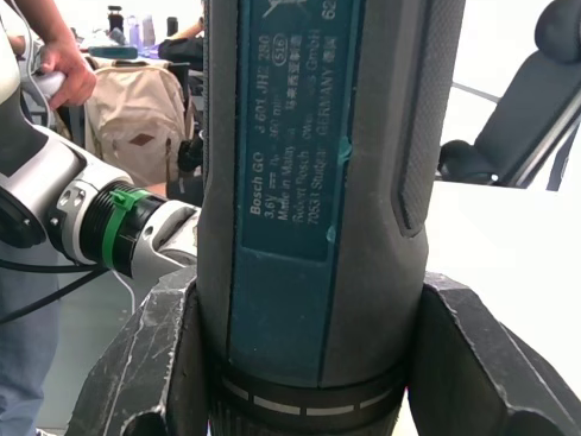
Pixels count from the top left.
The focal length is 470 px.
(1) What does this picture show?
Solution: A dark grey and teal Bosch GO tool is held between dark gripper fingers, with part of a robot arm, a beige backpack and a black chair in the background.
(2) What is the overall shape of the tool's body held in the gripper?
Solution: Roughly cylindrical
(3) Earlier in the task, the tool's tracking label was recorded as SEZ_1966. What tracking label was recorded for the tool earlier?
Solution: The recorded tracking label was SEZ_1966.
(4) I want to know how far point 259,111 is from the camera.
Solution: 6.1 cm
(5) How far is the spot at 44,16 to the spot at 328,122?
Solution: 89.2 cm
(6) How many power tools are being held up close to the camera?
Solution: One
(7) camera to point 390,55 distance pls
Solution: 5.8 cm
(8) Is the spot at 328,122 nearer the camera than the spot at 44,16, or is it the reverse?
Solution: The spot at 328,122
